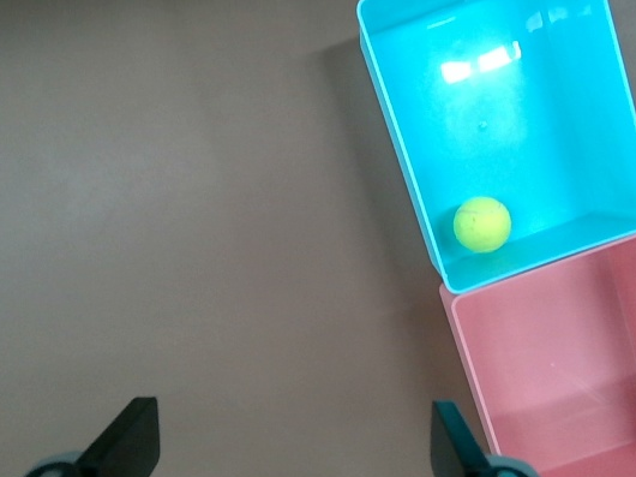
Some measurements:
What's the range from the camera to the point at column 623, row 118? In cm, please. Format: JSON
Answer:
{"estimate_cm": 48.3}
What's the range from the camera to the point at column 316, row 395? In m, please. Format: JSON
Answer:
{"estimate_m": 0.612}
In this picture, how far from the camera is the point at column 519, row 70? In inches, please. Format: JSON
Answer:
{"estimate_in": 22.1}
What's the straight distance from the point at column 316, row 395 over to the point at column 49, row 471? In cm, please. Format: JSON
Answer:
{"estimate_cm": 53.1}
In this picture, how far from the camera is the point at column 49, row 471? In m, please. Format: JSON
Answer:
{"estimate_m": 0.108}
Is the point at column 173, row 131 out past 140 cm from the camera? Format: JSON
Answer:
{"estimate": false}
